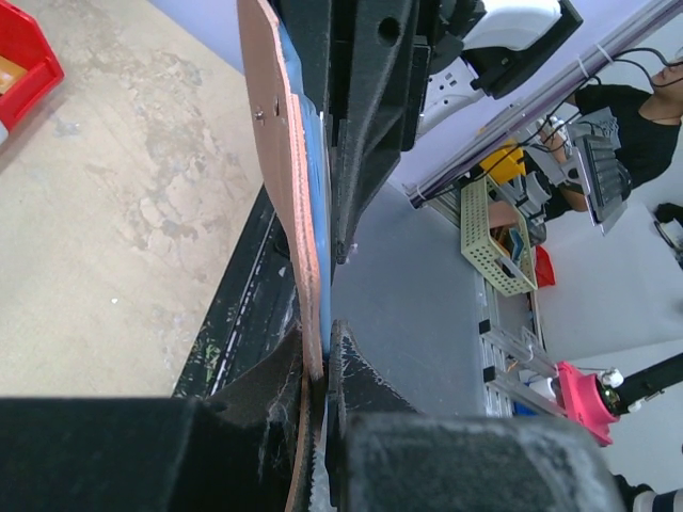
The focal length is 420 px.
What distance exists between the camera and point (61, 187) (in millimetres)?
463

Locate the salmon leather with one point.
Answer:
(280, 160)

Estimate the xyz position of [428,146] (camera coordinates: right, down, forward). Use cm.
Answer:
(17.7, -24.5, 89.7)

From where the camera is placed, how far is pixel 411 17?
15.6cm

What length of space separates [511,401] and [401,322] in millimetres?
326

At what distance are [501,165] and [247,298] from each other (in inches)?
33.57

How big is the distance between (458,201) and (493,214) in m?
0.133

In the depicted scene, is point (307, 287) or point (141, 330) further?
point (141, 330)

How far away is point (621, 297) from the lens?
9.085 feet

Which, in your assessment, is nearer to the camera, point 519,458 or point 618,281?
point 519,458

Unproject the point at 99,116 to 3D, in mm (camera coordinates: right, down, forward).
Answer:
(-324, -188, 539)

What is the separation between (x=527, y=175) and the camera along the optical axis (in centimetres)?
146.3

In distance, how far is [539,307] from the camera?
10.926ft

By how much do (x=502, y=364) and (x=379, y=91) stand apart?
86.7cm

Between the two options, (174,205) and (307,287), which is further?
(174,205)

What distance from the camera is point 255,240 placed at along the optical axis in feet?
2.023

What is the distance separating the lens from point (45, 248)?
0.423 metres

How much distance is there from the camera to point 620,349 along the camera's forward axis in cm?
258.3
